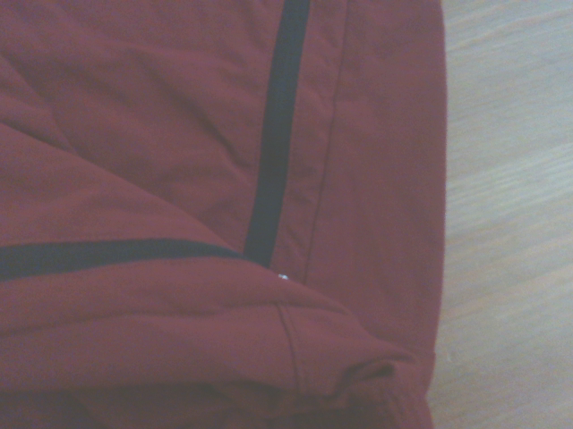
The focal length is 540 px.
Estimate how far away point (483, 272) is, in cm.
19.6
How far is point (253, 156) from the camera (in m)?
0.195
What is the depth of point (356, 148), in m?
0.196
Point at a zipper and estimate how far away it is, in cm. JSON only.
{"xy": [283, 79], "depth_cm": 20.0}
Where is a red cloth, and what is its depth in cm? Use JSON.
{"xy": [132, 100], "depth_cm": 19.8}
